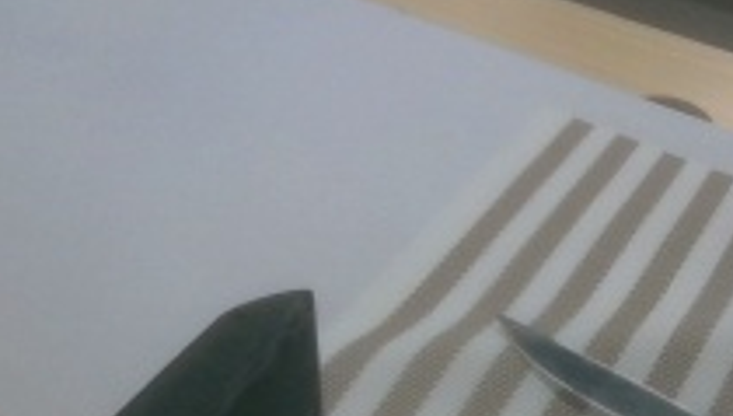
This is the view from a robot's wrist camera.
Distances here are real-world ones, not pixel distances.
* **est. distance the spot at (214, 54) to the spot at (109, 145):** 0.08 metres
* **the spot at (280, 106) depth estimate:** 0.38 metres
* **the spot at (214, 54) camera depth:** 0.41 metres
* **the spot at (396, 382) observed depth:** 0.25 metres
